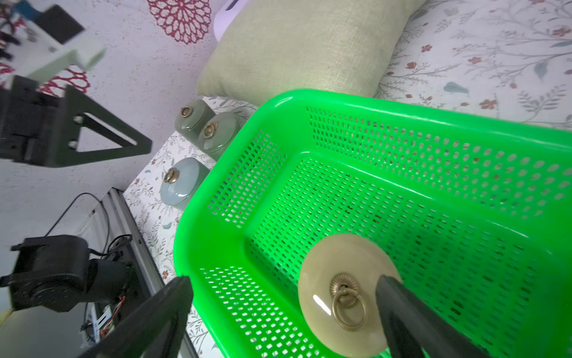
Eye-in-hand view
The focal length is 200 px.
What is the up/down distance the TCP must travel in the tool frame to align with the basket near (x=371, y=103) in cm? 5.6 cm up.
what's the in-plane offset to the tea canister near (x=346, y=294) from the tool tip's line
Answer in cm. 4.6 cm right and 5.2 cm down.
gripper to the basket near (x=371, y=103): go left or go right? Right.
